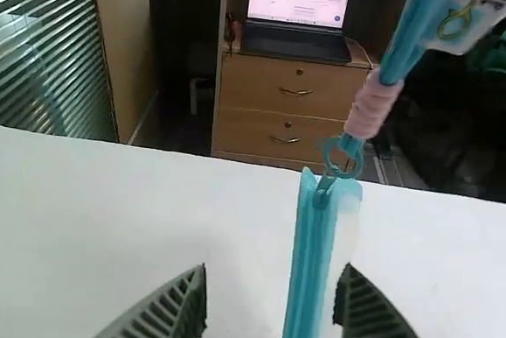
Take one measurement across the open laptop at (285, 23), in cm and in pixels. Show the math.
Physical size ≈ 36.3 cm
Opposite edges: (246, 23), (342, 23)
Apparent size = 342 − 246 = 96 px
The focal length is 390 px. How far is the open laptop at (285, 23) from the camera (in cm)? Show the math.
Distance from the camera = focal length × physical size / apparent size = 390 × 36.3 / 96 = 147.5 cm
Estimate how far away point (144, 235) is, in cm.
48.7
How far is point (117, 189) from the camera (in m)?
0.557
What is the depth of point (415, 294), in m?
0.458
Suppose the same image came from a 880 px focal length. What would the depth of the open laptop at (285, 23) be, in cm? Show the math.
Distance from the camera = focal length × physical size / apparent size = 880 × 36.3 / 96 = 332.7 cm
